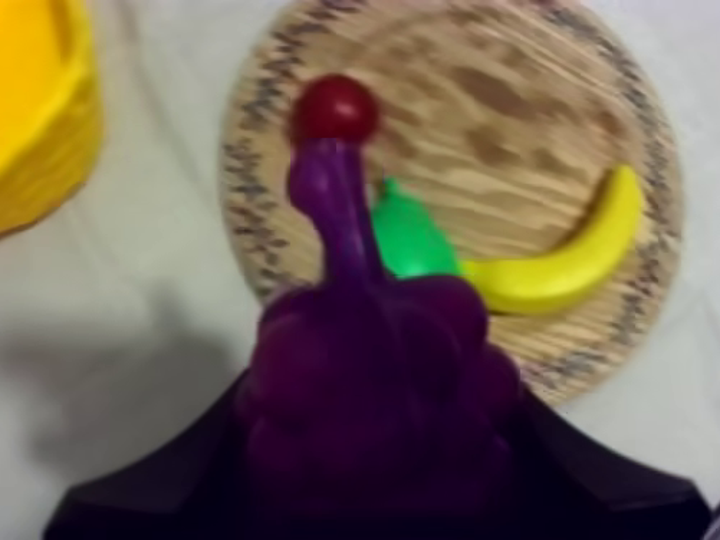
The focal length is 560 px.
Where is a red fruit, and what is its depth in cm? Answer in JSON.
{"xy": [337, 109], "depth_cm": 30.4}
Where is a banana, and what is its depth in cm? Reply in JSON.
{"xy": [535, 286], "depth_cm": 31.9}
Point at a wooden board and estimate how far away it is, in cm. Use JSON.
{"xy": [515, 91], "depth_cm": 36.6}
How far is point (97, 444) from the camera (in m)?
0.31
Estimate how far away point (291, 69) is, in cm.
34.1
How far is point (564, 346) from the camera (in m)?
0.34
